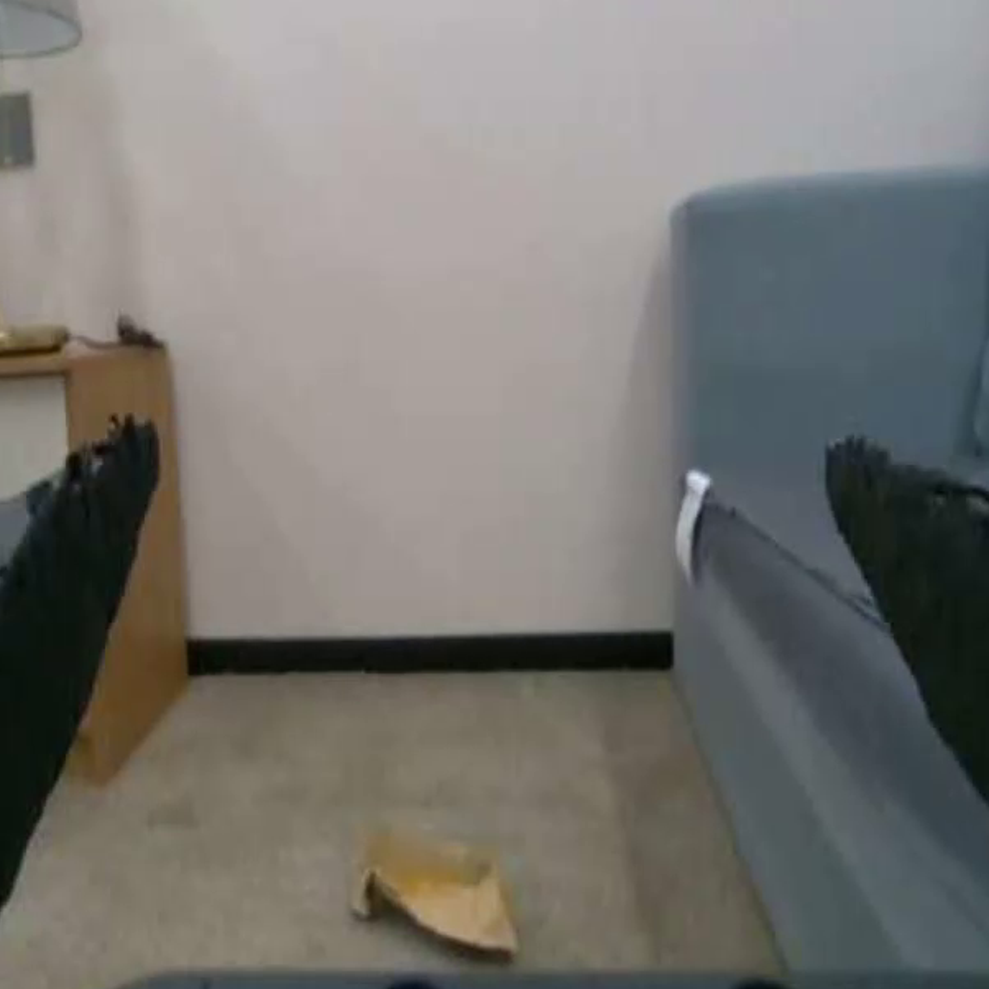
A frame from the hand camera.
How long would the crumpled tan paper near (434, 891) be if I held it up to a ruler? Round it.
=> 0.16 metres
Work out how far the crumpled tan paper near (434, 891) is from the camera's viewpoint. Round it.
=> 0.80 metres
